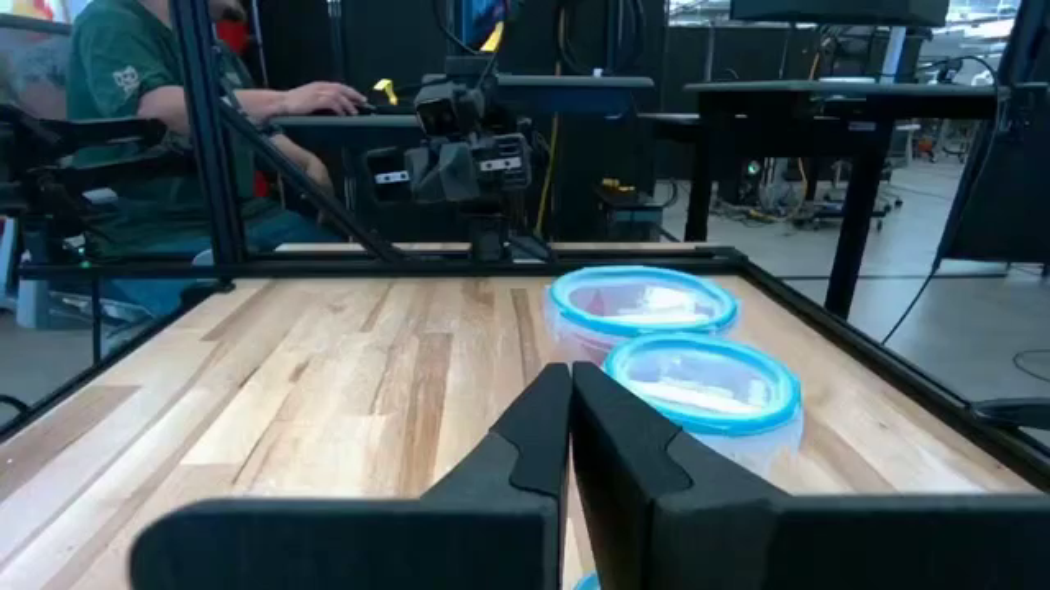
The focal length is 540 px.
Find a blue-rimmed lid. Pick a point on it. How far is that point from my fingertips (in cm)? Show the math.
Where the fingertips would meet: pixel (571, 389), depth ≈ 10.9 cm
Blue-rimmed lid: pixel (716, 385), depth ≈ 29.7 cm
Forward = object depth − fingertip depth = 29.7 − 10.9 = 18.8 cm
Right of the fingertips ≈ 9.9 cm
Down from the fingertips ≈ 3.0 cm
Distance = √(forward² + right² + down²) = √(18.8² + 9.9² + 3.0²) = 21.5 cm
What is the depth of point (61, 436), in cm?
39.4
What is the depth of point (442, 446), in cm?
38.5
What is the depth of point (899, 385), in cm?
48.4
